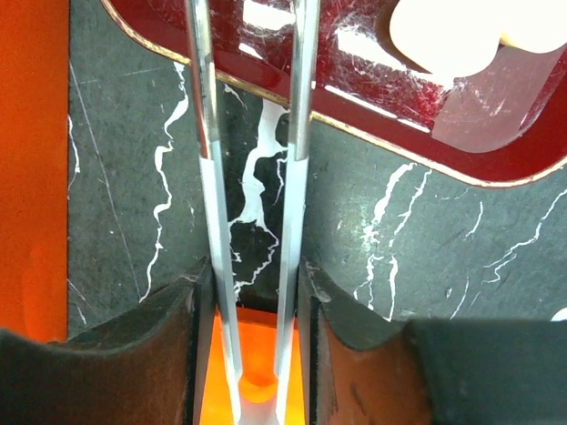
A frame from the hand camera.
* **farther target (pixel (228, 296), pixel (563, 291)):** pixel (563, 291)
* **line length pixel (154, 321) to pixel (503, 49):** 140 mm
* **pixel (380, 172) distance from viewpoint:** 155 mm
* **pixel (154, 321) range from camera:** 83 mm
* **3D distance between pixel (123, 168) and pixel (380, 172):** 102 mm
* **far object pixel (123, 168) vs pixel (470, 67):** pixel (123, 168)
